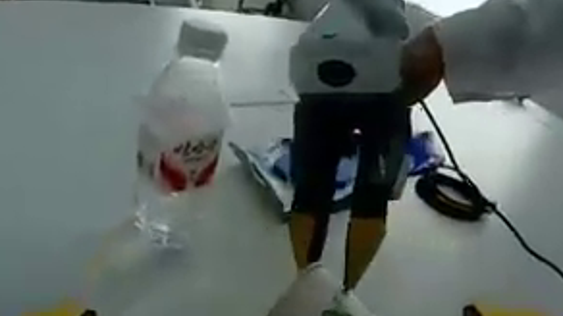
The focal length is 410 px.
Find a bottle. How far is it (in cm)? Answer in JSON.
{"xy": [184, 120], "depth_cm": 25.7}
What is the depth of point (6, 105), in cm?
40.9
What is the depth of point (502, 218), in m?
0.526
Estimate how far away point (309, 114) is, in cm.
29.9
